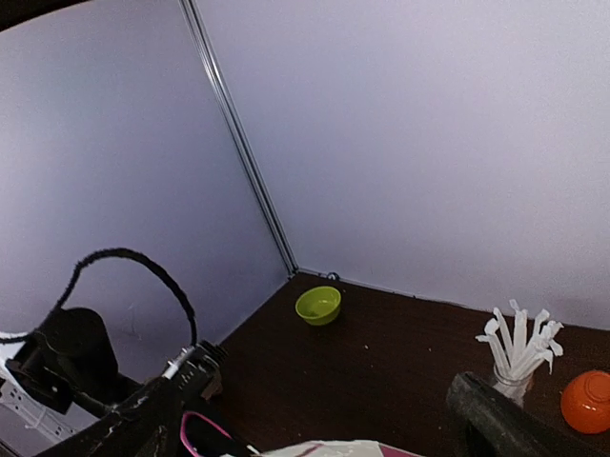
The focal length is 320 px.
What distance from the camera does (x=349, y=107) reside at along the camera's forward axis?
619 mm

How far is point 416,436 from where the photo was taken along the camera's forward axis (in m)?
0.439

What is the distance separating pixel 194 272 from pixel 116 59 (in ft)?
1.898

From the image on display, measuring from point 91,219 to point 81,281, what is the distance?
0.467ft

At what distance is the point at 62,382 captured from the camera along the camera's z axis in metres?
0.230

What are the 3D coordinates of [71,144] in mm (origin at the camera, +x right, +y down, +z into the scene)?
(-514, -177, 555)

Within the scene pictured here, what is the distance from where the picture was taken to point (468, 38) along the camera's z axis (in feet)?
1.323

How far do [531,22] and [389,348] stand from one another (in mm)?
649

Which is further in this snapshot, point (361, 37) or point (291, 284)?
point (291, 284)

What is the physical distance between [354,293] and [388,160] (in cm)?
36.9

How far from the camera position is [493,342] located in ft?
1.120

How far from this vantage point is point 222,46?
746mm

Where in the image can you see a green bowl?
(319,306)

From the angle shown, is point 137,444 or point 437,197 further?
point 437,197

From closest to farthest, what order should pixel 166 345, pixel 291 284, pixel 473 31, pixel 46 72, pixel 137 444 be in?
pixel 137 444, pixel 473 31, pixel 46 72, pixel 166 345, pixel 291 284

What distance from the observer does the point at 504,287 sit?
0.579 meters

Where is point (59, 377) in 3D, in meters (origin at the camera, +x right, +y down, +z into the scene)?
(-0.246, 0.149, 0.228)

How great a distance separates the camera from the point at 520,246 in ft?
1.699
